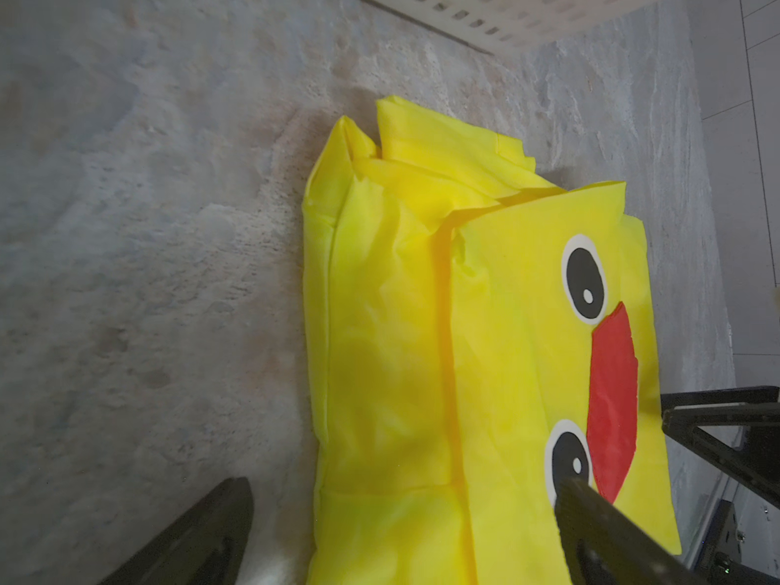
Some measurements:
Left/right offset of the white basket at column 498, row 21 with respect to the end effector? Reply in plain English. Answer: That's 1.6 inches to the right.
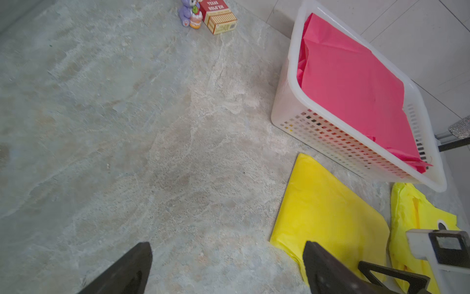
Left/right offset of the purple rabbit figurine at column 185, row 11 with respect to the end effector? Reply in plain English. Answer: That's 3.2 inches to the left.
